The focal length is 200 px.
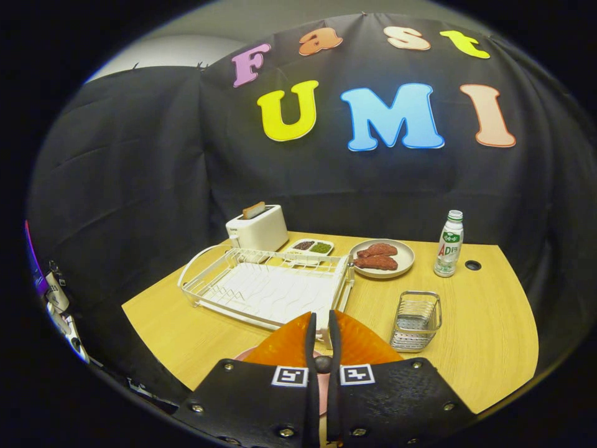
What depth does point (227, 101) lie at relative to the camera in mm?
895

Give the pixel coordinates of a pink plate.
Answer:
(243,356)

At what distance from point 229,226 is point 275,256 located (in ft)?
0.65

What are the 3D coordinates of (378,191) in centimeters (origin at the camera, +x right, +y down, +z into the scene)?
(29.2, -14.2, 70.5)

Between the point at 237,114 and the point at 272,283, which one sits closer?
the point at 272,283

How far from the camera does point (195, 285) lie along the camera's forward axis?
0.56m

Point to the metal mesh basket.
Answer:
(416,320)

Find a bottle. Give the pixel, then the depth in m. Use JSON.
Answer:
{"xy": [449, 244], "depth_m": 0.393}

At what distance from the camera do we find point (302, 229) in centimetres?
94.8

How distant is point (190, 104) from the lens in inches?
33.66

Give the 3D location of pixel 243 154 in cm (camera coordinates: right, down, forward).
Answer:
(-29.0, -40.5, 96.6)

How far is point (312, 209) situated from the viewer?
883mm

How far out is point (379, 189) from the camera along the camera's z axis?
70.2 centimetres

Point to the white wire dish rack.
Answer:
(269, 289)

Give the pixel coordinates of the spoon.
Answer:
(323, 364)

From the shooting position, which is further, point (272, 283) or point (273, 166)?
point (273, 166)

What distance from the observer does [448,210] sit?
57.9cm

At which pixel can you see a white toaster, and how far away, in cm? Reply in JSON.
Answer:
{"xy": [258, 228], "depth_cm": 67.6}

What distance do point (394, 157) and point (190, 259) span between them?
1.16 m

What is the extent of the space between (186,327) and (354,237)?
2.284 feet

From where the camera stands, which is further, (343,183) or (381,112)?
(343,183)

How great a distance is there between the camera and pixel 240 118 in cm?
89.8

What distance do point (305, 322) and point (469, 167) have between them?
73.6 centimetres
